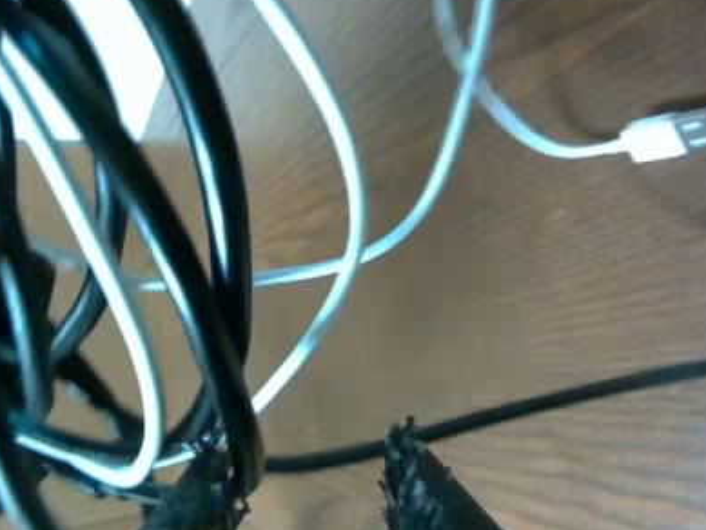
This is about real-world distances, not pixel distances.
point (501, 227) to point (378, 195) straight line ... 3.9 inches
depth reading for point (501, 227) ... 10.4 inches
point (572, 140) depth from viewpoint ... 9.1 inches
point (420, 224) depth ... 12.4 inches
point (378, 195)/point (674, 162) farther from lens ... point (378, 195)
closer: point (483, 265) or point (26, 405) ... point (26, 405)
